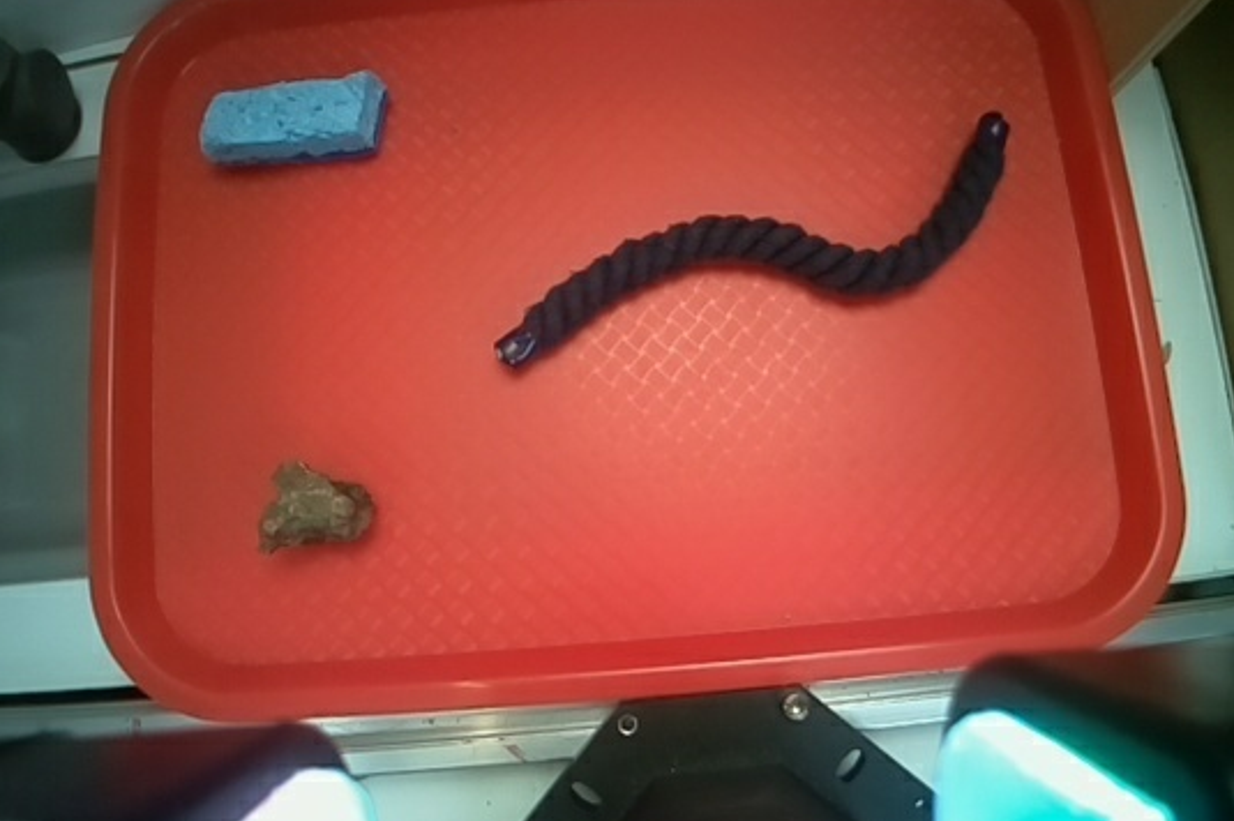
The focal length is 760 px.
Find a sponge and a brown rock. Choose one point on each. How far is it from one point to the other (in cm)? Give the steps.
Sponge: pixel (296, 116), depth ≈ 28.6 cm
Brown rock: pixel (314, 508), depth ≈ 26.3 cm
Difference across the image ≈ 15.2 cm
Depth difference = 28.6 − 26.3 = 2.3 cm
Distance = √(difference across the image² + depth difference²) = √(15.2² + 2.3²) = 15.4 cm
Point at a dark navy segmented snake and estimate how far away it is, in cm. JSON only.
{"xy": [762, 257], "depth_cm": 28.3}
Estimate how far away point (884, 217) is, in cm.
29.5
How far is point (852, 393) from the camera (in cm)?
28.8
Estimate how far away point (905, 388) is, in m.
0.29
